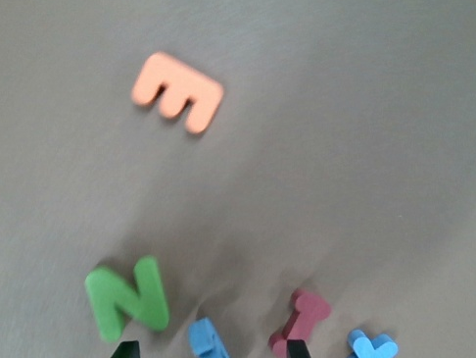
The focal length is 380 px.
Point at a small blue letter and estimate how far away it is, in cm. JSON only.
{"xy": [214, 355], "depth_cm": 16.4}
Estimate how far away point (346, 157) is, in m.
0.17
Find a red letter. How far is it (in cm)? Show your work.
Position in the image: (302, 320)
Opposite edges: (271, 349), (318, 295)
Apparent size = sqrt((318 - 271)^2 + (349 - 295)^2) = 72 px
True size: about 3.2 cm
Depth = focal length * true size / apparent size = 380 * 3.2 / 72 = 16.9 cm
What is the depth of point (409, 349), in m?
0.18
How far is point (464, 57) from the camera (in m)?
0.16
